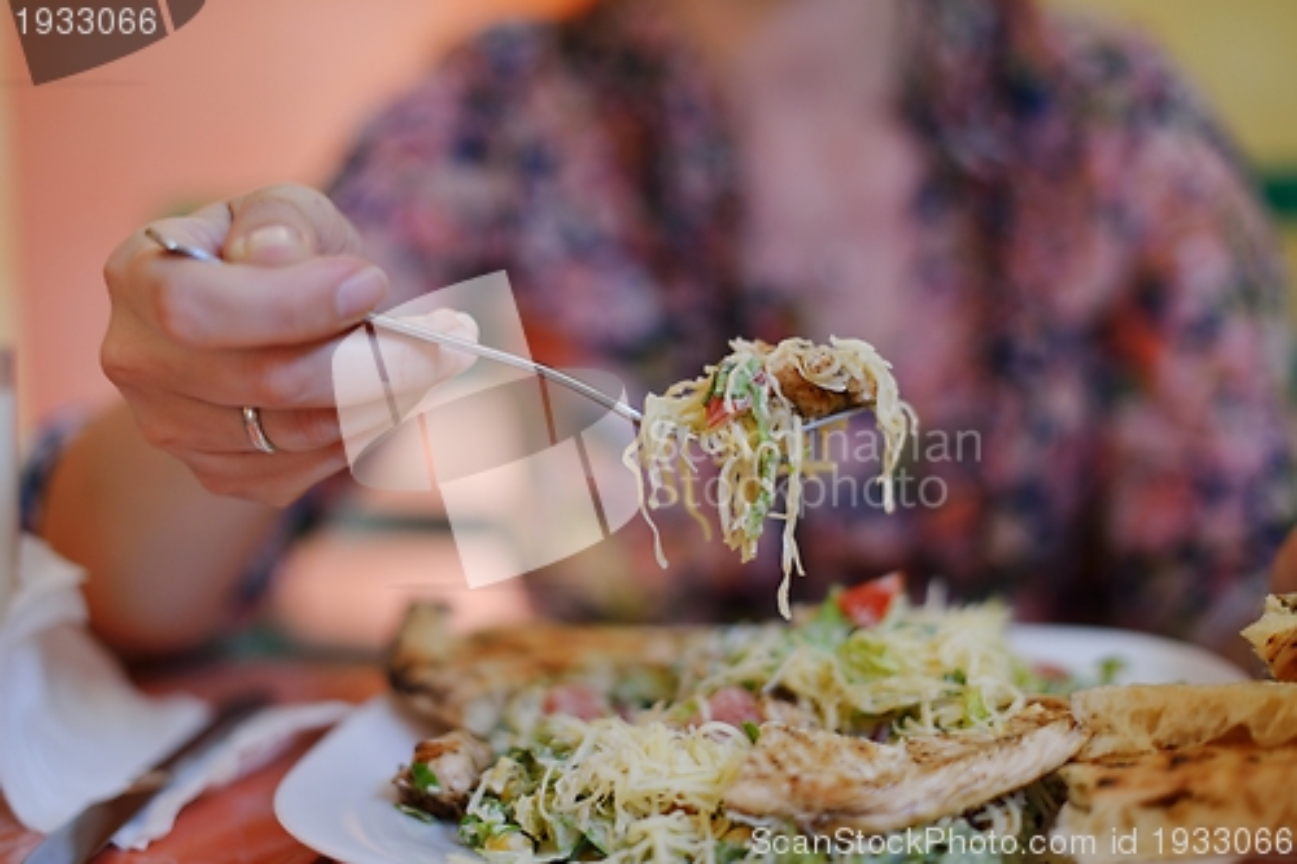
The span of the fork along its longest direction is 190 millimeters.
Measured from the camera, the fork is 379 millimeters away.
